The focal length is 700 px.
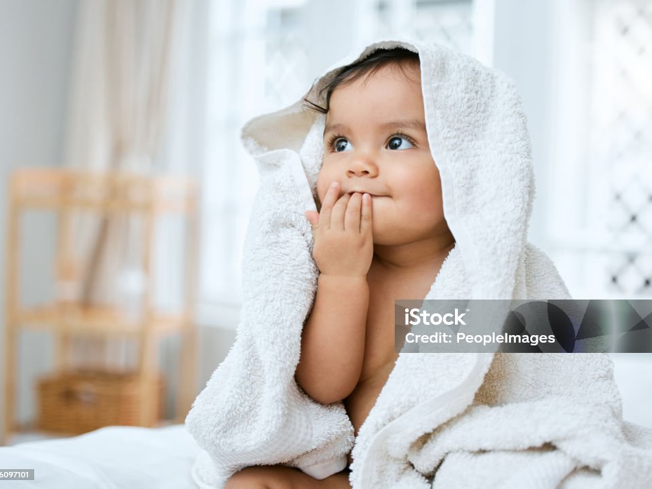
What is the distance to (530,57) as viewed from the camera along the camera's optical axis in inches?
66.4

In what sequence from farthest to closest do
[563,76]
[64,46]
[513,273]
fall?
[64,46] > [563,76] > [513,273]

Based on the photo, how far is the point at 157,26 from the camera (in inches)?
93.1

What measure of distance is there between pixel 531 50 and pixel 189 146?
1.27m

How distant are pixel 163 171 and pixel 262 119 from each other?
1607 millimetres

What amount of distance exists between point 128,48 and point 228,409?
6.43 feet

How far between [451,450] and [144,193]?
1578 mm

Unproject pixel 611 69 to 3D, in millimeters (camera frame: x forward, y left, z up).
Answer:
(1849, -754, 462)

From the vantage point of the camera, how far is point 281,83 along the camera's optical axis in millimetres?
2399

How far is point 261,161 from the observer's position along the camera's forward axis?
0.99 meters

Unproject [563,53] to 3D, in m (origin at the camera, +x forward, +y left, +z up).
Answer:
(1.78, -0.60, 0.49)

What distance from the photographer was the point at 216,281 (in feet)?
8.23

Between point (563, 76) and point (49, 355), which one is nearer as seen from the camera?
point (563, 76)

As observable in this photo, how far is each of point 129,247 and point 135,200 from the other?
27 centimetres

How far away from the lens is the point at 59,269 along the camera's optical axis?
2.37m

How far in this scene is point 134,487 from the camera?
0.82 m

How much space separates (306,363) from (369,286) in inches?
5.6

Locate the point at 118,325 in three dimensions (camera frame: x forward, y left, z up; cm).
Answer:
(210, 62, -24)

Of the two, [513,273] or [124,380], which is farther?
[124,380]

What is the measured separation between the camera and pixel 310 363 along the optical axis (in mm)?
822

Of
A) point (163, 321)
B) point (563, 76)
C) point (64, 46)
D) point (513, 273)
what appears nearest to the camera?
point (513, 273)

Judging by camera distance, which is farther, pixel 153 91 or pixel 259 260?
pixel 153 91

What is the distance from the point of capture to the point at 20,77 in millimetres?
2479
